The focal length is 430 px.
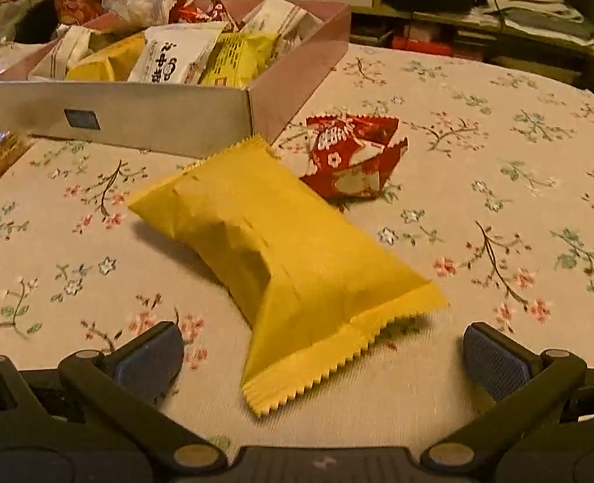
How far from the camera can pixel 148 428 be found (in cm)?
6.4

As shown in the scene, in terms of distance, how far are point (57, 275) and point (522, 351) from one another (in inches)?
7.38

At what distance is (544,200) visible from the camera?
20.3 centimetres

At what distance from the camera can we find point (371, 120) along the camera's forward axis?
21.7cm

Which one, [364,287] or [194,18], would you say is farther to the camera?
[194,18]

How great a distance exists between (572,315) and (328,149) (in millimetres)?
129

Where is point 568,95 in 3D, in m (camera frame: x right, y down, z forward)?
(0.234, -0.126, 0.305)

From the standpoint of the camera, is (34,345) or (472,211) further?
(472,211)

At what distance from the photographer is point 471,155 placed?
9.22 inches

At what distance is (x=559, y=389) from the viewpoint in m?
0.069

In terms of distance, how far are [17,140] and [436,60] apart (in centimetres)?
34.9

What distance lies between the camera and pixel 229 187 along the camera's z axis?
0.493ft

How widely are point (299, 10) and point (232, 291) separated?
0.778ft

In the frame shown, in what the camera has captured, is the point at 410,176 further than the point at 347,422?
Yes

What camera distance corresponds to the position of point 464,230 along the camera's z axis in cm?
19.0

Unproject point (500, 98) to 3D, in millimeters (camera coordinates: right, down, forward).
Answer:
(153, -108, 290)

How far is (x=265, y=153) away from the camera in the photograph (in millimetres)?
169

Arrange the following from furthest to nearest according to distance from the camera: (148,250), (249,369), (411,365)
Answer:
(148,250) → (411,365) → (249,369)

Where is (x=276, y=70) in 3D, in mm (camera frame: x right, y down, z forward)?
(-12, -93, 224)

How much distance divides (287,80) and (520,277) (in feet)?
0.549

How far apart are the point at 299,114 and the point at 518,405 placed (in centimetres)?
23.9

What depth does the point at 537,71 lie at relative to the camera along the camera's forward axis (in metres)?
0.870

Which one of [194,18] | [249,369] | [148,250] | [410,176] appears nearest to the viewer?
[249,369]
